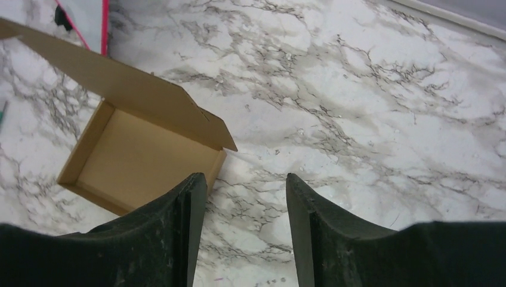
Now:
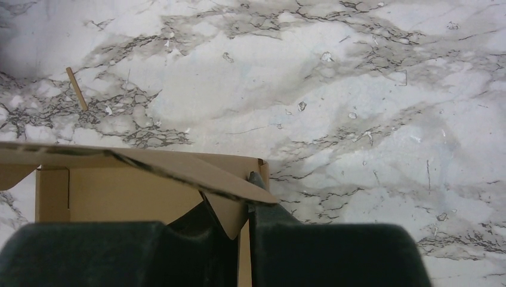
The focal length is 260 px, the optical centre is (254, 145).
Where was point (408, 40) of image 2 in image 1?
[346, 141]
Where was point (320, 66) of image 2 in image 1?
[295, 134]
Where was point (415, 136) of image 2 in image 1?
[330, 193]
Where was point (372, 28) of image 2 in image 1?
[330, 126]
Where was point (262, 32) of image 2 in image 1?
[272, 102]
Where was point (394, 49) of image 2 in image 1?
[337, 143]
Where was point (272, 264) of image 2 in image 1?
on the gripper
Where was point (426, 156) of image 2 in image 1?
hidden
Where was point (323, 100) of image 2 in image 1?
[289, 153]
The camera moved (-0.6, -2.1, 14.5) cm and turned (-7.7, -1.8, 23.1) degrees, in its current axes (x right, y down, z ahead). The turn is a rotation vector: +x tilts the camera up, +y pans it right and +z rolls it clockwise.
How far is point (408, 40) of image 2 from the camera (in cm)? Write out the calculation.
Same point in image 1: (346, 141)
Lens distortion: small
Without the rotation = (346, 141) rotated by (7.7, 1.8, -23.1) degrees = (341, 68)
Shift in x = 341 - 408 = -67 px
Pixels from centre = 341 - 254 = 87 px
Depth = (focal length * move right - pixels from centre * move ahead) / shift = (260 * (-0.6) - 87 * 14.5) / (-67) = (-156 - 1261.5) / (-67) = -1417.5 / (-67) = 21.2 cm
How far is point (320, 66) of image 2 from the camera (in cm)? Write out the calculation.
Same point in image 1: (295, 134)
Lens distortion: small
Without the rotation = (295, 134) rotated by (7.7, 1.8, -23.1) degrees = (289, 82)
Shift in x = 289 - 320 = -31 px
Pixels from centre = 289 - 254 = 35 px
Depth = (focal length * move right - pixels from centre * move ahead) / shift = (260 * (-0.6) - 35 * 14.5) / (-31) = (-156 - 507.5) / (-31) = -663.5 / (-31) = 21.4 cm
